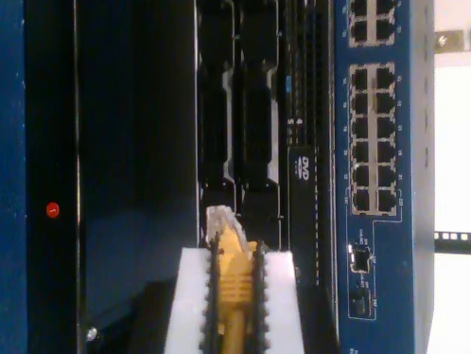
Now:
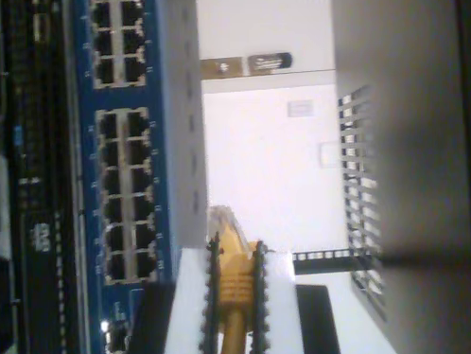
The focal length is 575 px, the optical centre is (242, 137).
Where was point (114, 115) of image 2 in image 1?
[365, 70]
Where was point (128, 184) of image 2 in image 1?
[374, 130]
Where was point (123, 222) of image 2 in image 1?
[368, 163]
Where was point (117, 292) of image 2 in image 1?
[361, 221]
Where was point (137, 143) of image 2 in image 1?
[384, 95]
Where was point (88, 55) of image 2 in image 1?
[346, 17]
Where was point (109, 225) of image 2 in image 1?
[356, 164]
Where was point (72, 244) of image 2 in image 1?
[327, 176]
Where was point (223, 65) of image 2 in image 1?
[442, 39]
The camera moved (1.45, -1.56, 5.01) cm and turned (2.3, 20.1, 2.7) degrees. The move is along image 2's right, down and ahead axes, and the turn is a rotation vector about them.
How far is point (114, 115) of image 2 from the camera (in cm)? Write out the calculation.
Match in image 1: (365, 70)
Lens distortion: small
Without the rotation = (365, 70) rotated by (-2.3, -20.1, -2.7) degrees = (158, 93)
Disparity in x = 158 − 114 = 44 px
Pixels from centre = 158 − 242 = -84 px
Depth = (focal length × move right − pixels from centre × move ahead) / disparity = (575 × 1.45 − (-84) × 5.01) / 44 = (833.75 − (-420.84)) / 44 = 1254.59 / 44 = 28.5 cm
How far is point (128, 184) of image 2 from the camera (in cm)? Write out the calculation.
Match in image 1: (374, 130)
Lens distortion: small
Without the rotation = (374, 130) rotated by (-2.3, -20.1, -2.7) degrees = (170, 152)
Disparity in x = 170 − 128 = 42 px
Pixels from centre = 170 − 242 = -72 px
Depth = (focal length × move right − pixels from centre × move ahead) / disparity = (575 × 1.45 − (-72) × 5.01) / 42 = (833.75 − (-360.72)) / 42 = 1194.47 / 42 = 28.4 cm
